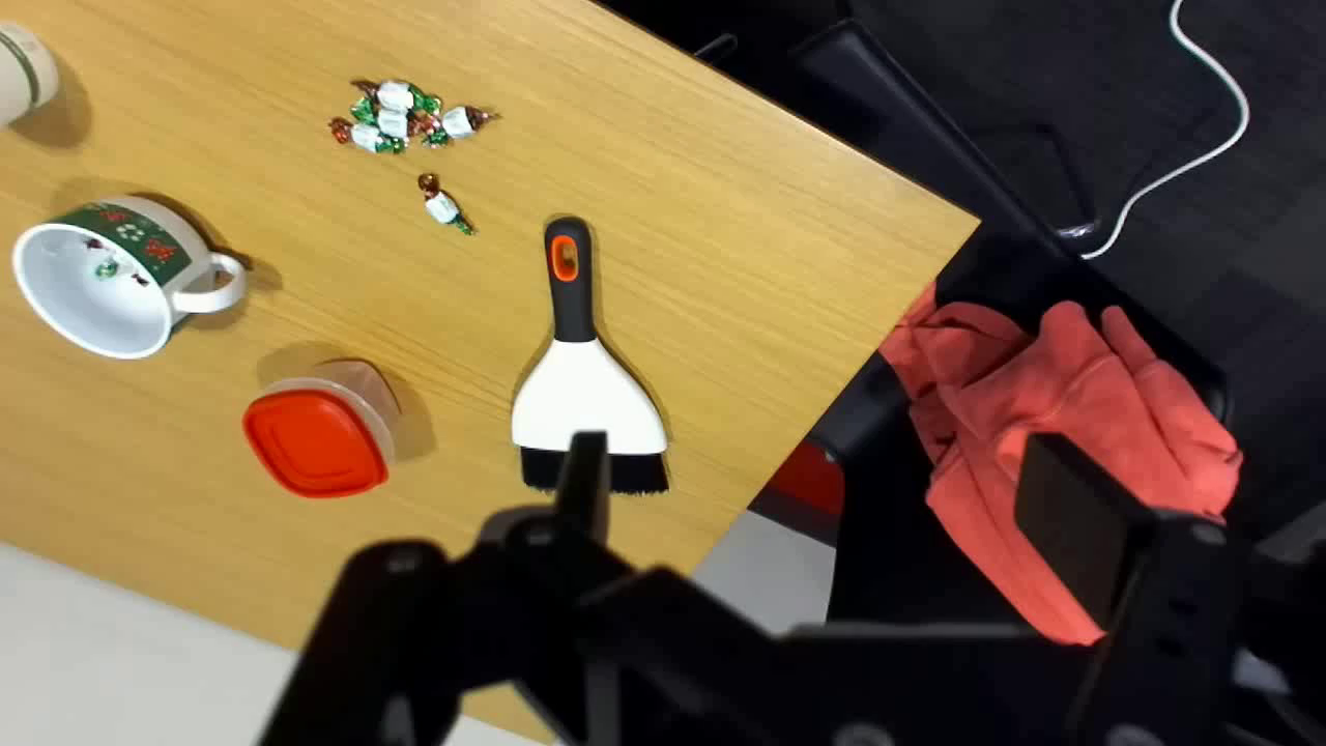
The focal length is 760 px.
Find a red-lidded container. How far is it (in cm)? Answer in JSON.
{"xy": [315, 443], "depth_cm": 68.2}
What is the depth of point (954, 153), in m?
0.800
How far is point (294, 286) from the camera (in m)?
0.673
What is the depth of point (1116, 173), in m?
1.307
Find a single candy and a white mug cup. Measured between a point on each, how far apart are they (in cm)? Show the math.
Single candy: pixel (441, 207), depth ≈ 60.5 cm
White mug cup: pixel (146, 239), depth ≈ 59.2 cm
Offset in the image plane ≈ 22.7 cm
Depth offset = 60.5 − 59.2 = 1.3 cm
Straight-line distance = √(offset in the image plane² + depth offset²) = √(22.7² + 1.3²) = 22.7 cm
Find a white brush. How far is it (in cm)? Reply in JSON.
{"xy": [586, 398], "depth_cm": 70.0}
